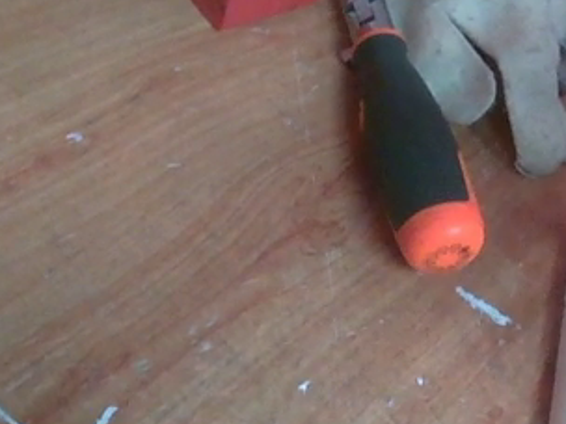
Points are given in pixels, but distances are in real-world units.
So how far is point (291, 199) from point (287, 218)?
0.4 inches.
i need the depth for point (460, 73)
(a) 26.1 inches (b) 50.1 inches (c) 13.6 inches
(c)
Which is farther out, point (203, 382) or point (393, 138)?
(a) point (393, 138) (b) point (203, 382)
(a)
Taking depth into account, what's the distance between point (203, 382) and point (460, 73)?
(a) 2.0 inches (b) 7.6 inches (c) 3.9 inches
(b)
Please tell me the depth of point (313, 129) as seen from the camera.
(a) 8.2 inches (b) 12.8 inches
(b)
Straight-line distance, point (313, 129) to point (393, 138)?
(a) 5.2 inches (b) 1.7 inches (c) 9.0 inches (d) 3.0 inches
(b)
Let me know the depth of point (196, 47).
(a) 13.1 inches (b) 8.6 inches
(a)
